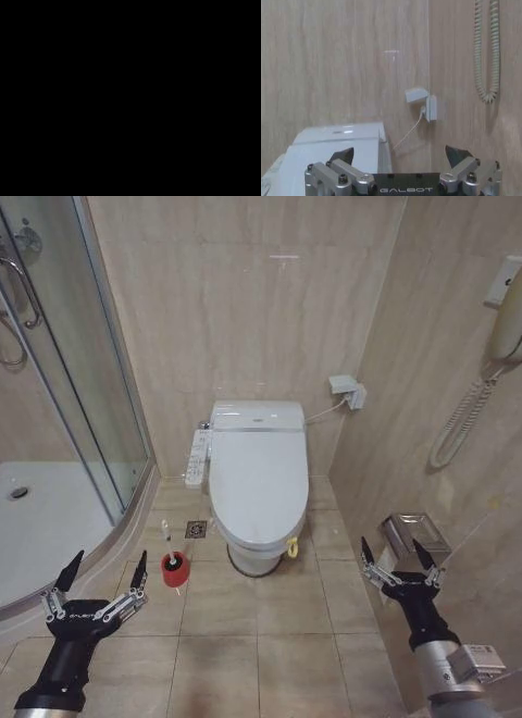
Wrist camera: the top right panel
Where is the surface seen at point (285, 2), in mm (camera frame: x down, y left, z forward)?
(-363, 540, 946)

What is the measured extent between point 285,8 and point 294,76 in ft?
0.854

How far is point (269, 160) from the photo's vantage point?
993 millimetres

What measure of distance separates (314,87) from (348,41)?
9.96 inches

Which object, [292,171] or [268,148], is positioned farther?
[268,148]

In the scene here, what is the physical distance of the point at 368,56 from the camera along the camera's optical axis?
3.210 feet

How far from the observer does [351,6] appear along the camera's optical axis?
95.8 cm

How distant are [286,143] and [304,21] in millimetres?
484

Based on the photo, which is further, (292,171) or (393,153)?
(393,153)

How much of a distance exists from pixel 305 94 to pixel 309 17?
296mm

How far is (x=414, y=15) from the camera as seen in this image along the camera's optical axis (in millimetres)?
971

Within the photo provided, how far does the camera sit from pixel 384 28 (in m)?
0.972

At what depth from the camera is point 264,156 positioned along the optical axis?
990mm

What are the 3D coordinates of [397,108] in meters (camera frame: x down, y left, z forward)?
(0.038, -0.032, 1.007)

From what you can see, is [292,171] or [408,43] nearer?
[292,171]

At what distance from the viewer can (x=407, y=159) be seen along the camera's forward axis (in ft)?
3.399

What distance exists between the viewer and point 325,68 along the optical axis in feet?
3.190

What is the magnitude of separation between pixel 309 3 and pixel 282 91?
0.366 m

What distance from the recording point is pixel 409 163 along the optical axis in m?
1.043

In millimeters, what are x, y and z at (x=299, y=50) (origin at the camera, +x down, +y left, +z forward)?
(-184, 472, 959)

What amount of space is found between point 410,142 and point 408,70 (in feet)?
0.963
